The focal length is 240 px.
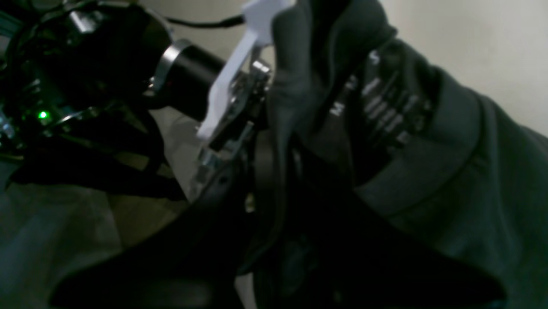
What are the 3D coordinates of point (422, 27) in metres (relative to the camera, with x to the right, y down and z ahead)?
(0.132, -0.113, 0.207)

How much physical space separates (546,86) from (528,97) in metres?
0.01

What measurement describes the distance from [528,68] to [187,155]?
0.33 m

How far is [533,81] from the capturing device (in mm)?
172

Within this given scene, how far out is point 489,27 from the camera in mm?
188

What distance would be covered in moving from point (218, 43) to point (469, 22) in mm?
258

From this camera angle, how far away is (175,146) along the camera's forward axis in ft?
1.01

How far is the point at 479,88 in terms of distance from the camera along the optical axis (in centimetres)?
18.5

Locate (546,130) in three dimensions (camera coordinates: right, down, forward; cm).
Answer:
(19.6, -1.8, 16.5)

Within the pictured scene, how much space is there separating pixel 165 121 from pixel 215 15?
0.508 ft

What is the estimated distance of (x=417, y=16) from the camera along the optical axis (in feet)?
0.69

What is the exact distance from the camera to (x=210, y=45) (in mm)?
304

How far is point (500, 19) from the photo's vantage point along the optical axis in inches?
7.31

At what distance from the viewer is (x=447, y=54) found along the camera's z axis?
0.645ft

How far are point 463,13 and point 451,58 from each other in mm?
41

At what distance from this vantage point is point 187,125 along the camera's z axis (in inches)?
11.94

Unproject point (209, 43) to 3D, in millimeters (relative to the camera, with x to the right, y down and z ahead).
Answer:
(-85, -145, 305)

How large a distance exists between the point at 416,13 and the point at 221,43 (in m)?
0.21
